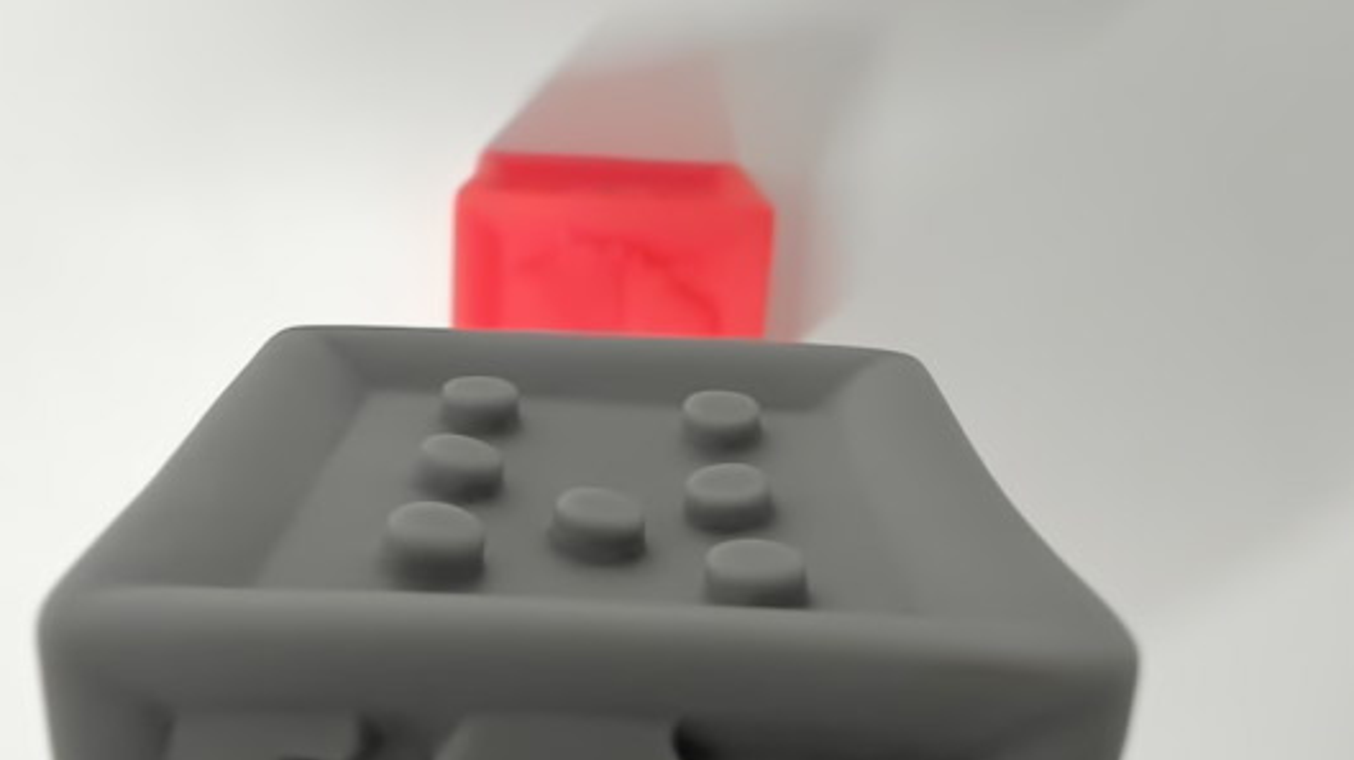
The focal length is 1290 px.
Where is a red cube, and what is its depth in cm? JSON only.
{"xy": [574, 244], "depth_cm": 21.5}
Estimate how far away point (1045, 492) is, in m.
0.286
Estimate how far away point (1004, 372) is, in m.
0.278
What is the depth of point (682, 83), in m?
0.260
